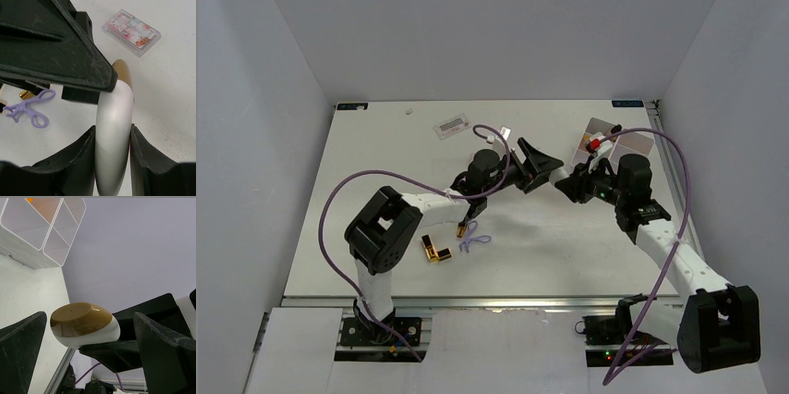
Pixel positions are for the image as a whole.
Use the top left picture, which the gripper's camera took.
Operator: open gripper how much for the printed packet seen at 131,32 (mm)? Number only.
Robot: 63
Operator: What's the z-distance of the bottle seen at 117,106 from the camera (mm)? Number only.
Robot: 114
